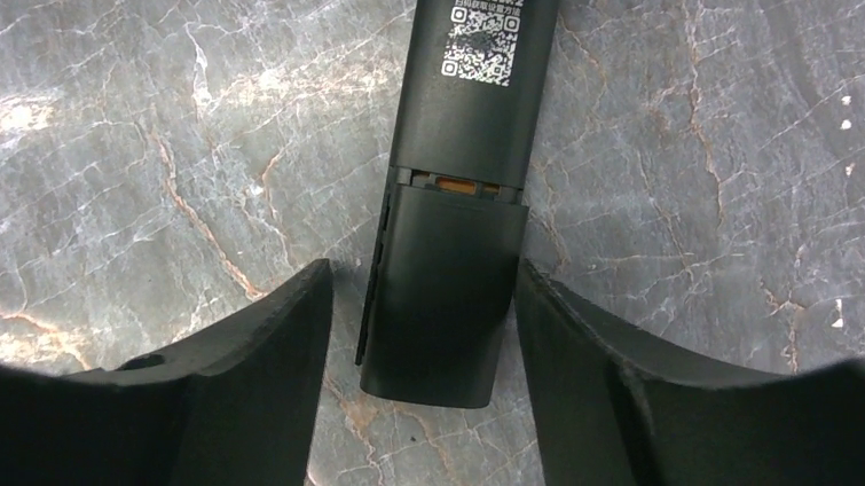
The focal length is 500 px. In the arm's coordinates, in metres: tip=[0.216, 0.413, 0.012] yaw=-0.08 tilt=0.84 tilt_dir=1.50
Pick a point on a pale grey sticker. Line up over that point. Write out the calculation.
Pale grey sticker: pixel (476, 49)
Going straight down, the gripper lands at: (423, 268)
Error right in the picture ~ 0.014 m
Error up in the picture ~ 0.061 m
Picture right, in the arm's axes = (cos(yaw), sin(yaw)) = (cos(-0.08), sin(-0.08)) = (0.997, -0.080)
Picture up, in the arm's axes = (-sin(yaw), cos(yaw)) = (0.080, 0.997)
Move = error right * picture right + error up * picture up = 0.014 * (0.997, -0.080) + 0.061 * (0.080, 0.997) = (0.019, 0.060) m
Goal = tip + move = (0.216, 0.413) + (0.019, 0.060) = (0.235, 0.473) m
Length of the move = sqrt(0.019**2 + 0.060**2) = 0.063 m
Lined up already (within 0.02 m)? 0.063 >= 0.02, so no
